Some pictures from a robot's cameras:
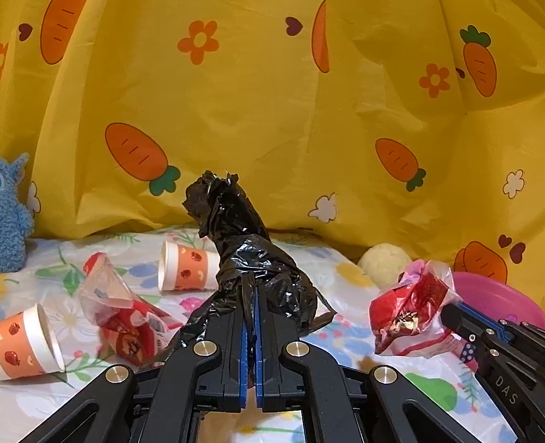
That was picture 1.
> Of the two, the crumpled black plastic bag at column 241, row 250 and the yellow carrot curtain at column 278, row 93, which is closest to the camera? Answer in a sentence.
The crumpled black plastic bag is in front.
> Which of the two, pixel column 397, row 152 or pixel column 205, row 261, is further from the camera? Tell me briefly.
Pixel column 397, row 152, I'd say.
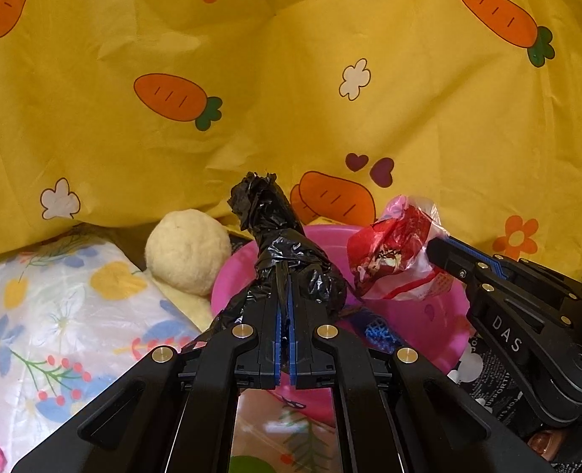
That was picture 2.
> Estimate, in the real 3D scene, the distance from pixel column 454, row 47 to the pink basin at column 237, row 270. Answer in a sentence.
It comes to 40.3 centimeters.
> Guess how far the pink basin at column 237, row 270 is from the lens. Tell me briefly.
24.8 centimeters.
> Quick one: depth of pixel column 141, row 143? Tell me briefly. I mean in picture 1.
Around 44.9 centimeters.
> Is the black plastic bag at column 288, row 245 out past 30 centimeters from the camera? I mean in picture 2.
No.
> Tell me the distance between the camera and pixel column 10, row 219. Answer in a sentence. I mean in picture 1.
Pixel column 10, row 219 sits about 28.9 centimeters away.
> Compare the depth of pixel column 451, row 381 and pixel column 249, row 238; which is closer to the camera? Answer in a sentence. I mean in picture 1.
Pixel column 249, row 238 is closer.
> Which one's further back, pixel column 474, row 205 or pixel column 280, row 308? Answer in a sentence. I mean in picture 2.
Pixel column 474, row 205 sits farther back.
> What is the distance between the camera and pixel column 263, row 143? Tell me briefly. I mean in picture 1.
Around 44.3 centimeters.
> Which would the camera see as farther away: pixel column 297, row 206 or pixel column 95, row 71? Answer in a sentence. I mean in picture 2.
The more distant is pixel column 297, row 206.
